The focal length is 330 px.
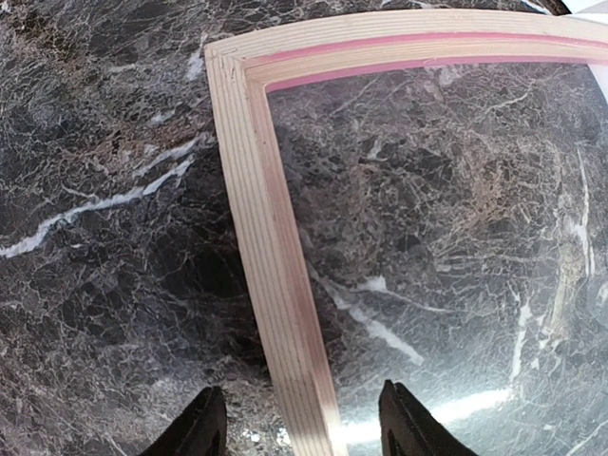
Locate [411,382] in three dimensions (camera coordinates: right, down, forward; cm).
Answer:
(5.0, 6.7, 12.5)

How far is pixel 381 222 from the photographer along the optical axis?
0.426ft

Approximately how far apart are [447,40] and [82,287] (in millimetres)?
213

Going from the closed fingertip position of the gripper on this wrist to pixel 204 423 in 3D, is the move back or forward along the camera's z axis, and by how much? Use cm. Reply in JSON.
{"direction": "back", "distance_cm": 2.1}

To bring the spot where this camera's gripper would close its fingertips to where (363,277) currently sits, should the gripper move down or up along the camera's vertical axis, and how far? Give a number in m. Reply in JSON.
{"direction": "up", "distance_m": 0.034}

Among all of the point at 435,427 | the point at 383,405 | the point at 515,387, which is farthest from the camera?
the point at 515,387

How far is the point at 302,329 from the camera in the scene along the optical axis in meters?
0.117

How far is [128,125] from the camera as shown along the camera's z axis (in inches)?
5.30

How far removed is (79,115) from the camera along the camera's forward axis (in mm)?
136

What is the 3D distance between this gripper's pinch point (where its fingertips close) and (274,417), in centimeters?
4.5

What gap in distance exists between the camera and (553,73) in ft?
0.437

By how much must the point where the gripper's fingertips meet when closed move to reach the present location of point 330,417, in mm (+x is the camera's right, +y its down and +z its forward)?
(12, 24, 27)

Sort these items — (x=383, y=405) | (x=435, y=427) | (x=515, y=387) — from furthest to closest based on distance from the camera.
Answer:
(x=515, y=387)
(x=383, y=405)
(x=435, y=427)

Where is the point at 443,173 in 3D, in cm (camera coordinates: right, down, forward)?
(6.4, -2.4, 13.1)

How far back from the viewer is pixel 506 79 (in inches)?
5.24

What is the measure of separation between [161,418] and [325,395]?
7.8cm

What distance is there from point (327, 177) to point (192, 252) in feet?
0.209

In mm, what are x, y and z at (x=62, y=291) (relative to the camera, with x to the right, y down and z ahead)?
(-115, 31, 131)

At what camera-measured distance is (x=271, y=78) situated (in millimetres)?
133

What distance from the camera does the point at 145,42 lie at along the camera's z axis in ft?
0.451

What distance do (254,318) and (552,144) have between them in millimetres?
172

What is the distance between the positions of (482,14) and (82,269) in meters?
0.238

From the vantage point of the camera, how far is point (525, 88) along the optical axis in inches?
5.22

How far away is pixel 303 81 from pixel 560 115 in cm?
14.3

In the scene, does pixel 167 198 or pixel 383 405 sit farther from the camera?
pixel 167 198

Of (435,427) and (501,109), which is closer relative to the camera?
(435,427)

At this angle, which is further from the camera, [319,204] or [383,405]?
[319,204]
